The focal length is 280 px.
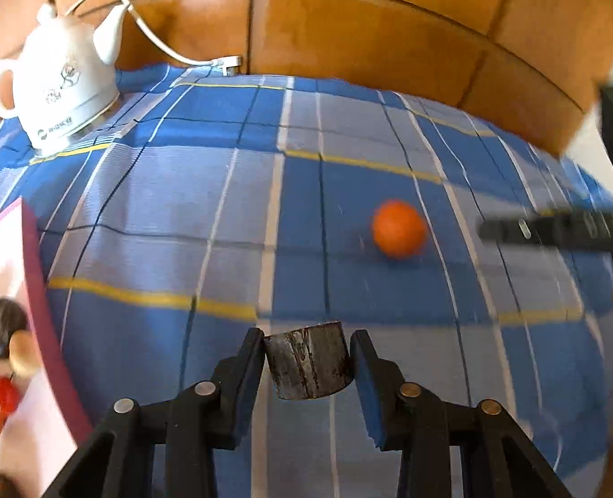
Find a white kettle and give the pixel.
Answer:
[61,89]

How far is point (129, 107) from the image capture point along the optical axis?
0.279m

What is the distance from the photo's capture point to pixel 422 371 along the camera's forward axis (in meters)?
0.146

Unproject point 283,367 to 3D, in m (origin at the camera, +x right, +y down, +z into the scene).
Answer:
(-0.009, 0.046, 0.100)

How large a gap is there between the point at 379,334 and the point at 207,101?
0.312 meters

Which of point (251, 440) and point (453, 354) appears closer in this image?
point (251, 440)

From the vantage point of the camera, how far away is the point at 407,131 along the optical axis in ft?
1.019

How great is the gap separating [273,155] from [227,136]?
0.053 metres

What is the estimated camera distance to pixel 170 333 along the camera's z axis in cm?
13.5

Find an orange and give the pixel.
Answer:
(399, 229)

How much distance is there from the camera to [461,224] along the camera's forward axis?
0.230 metres

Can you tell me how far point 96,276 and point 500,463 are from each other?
214 mm

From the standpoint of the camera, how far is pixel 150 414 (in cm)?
6.3

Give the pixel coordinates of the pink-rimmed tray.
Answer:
(34, 265)

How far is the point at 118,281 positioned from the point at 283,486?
152 mm

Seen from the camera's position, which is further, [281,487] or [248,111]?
[248,111]

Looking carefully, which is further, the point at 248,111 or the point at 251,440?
the point at 248,111

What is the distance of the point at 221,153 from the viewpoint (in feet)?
0.758

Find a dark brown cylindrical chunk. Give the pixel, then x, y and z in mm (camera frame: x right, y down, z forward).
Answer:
[309, 368], at (1, 45, 97)

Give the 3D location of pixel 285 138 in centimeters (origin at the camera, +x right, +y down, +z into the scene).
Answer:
(-2.0, -10.9, 25.7)

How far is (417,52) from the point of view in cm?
34.3
